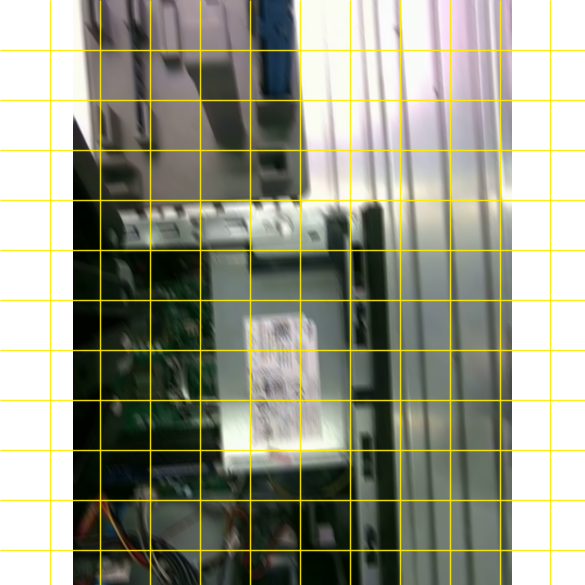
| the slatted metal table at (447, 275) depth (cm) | 39 |
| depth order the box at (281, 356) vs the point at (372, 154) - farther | point at (372, 154) |
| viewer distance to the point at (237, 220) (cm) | 20 |
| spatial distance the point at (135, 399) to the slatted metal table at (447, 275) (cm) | 34 |
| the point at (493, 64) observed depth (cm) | 39 |
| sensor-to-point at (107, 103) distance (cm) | 36 |
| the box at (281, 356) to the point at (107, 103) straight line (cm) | 32 |
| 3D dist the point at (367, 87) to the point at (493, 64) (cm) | 14 |
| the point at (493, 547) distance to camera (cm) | 39 |
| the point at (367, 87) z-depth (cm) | 38 |
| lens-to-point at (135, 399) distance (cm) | 36 |
